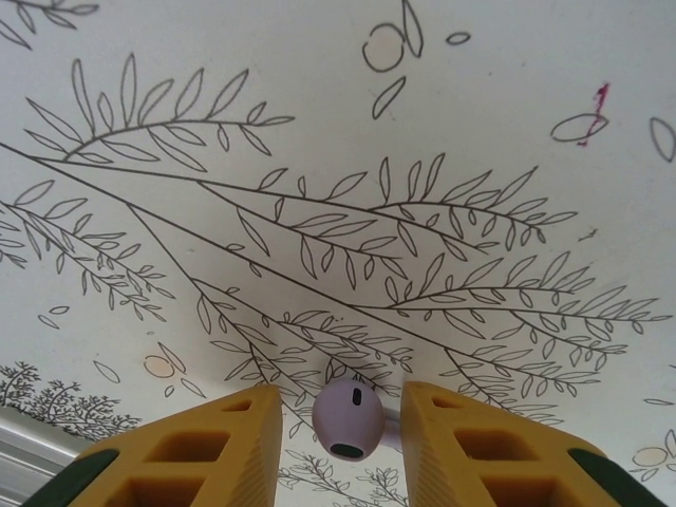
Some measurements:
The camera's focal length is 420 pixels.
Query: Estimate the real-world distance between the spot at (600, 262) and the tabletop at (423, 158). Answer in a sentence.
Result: Taking depth into account, the spot at (600, 262) and the tabletop at (423, 158) are 0.037 m apart.
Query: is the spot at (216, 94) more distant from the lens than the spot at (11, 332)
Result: no
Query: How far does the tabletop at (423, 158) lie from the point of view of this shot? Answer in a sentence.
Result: From the viewpoint of this photo, the tabletop at (423, 158) is 0.065 m away.
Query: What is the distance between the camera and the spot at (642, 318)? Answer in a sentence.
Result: The distance between the camera and the spot at (642, 318) comes out to 0.077 m.
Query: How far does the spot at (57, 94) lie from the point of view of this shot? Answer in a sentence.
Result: The estimated depth of the spot at (57, 94) from the camera is 0.065 m.
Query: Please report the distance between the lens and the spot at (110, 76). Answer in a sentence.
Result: In this image, the depth of the spot at (110, 76) is roughly 0.062 m.
